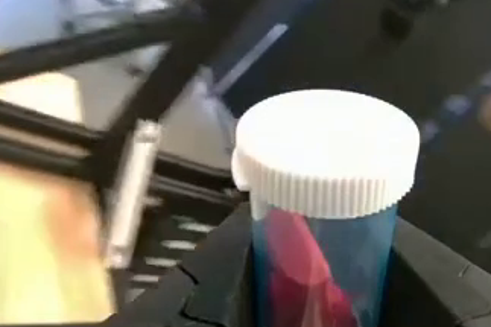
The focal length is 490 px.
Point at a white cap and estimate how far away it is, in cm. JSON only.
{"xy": [327, 142], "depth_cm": 6.9}
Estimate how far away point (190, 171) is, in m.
0.678
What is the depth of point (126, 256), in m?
0.506
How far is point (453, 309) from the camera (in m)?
0.062
